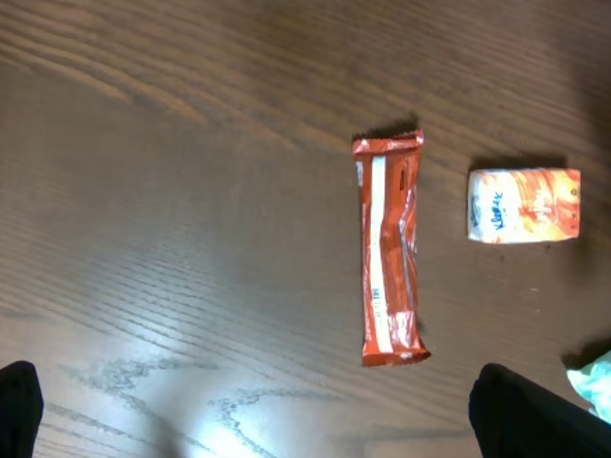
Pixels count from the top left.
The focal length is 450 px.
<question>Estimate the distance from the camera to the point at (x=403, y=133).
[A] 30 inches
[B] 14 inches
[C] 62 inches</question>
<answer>B</answer>
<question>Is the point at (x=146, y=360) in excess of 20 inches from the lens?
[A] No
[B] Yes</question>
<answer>A</answer>
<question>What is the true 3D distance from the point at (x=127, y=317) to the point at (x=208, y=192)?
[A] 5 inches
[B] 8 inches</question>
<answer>A</answer>
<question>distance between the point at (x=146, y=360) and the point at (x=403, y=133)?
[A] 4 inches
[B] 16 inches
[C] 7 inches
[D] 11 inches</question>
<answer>D</answer>
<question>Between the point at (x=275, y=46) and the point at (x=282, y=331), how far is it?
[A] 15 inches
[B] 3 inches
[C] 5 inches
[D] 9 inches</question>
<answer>D</answer>
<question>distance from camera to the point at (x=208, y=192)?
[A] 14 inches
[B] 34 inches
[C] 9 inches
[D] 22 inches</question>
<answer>A</answer>
